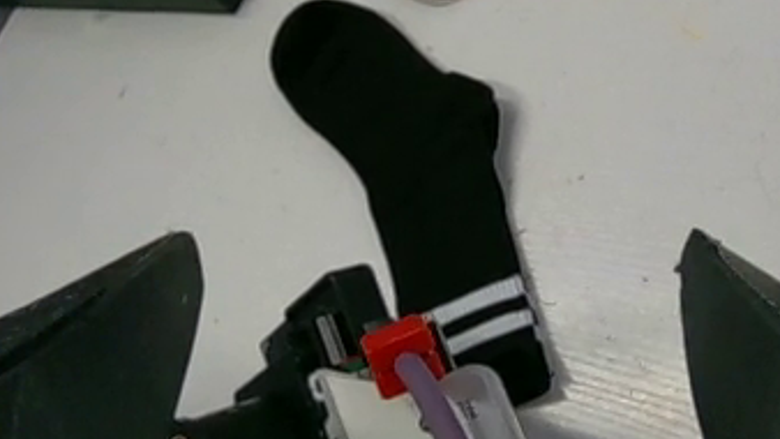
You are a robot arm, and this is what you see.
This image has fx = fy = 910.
Question: How far apart are the fingertips and the black sock seen at (416, 128)?
Answer: roughly 37.5 cm

